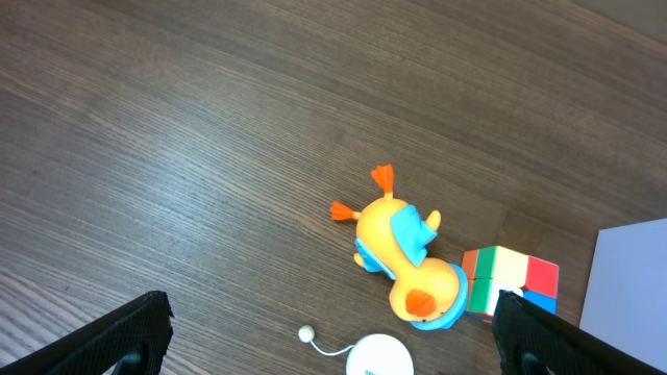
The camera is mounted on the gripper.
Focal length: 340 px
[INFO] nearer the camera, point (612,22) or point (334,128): Point (334,128).
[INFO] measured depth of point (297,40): 33.3 cm.
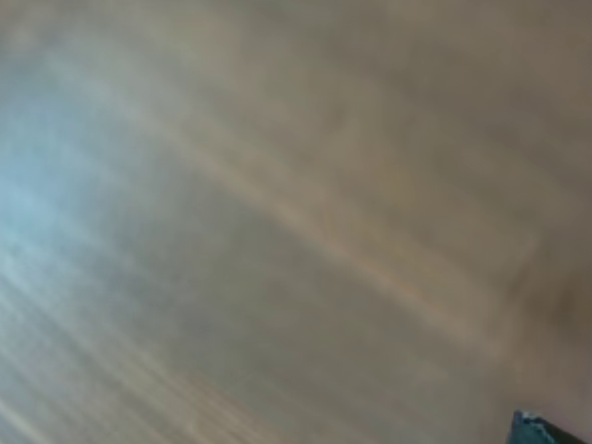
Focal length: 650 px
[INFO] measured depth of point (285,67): 47.5 cm.
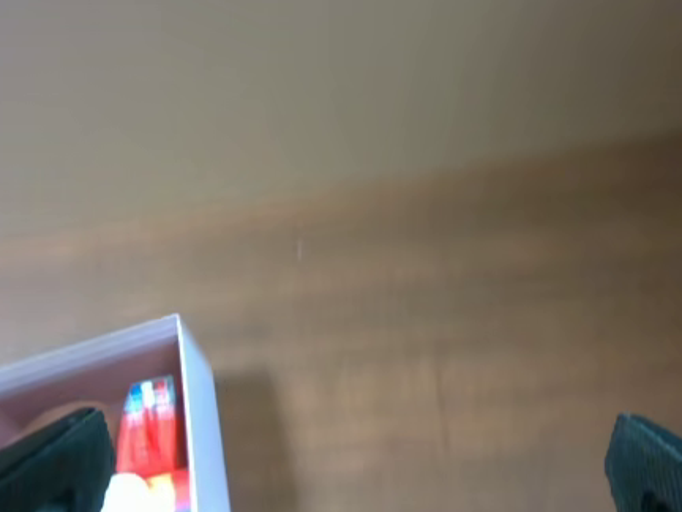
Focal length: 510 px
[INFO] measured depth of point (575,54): 58.9 cm.
